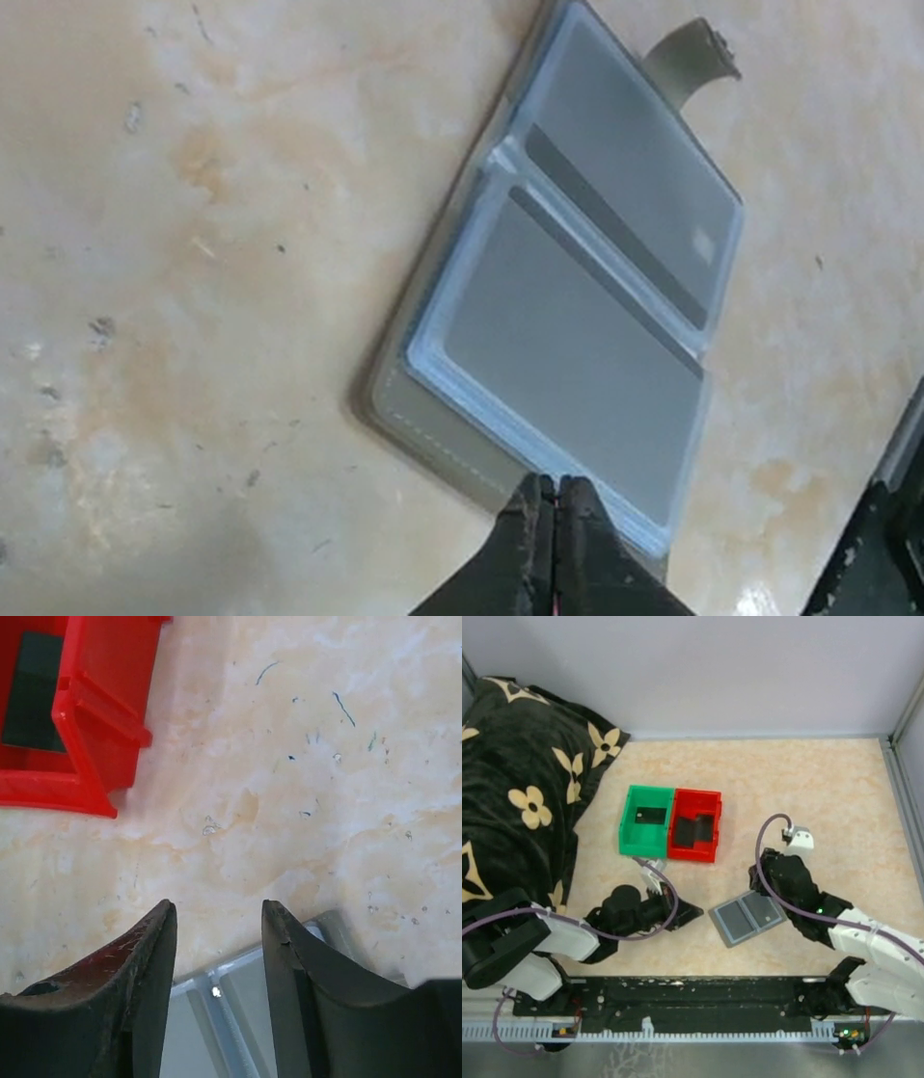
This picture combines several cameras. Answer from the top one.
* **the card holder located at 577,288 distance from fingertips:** 97 mm
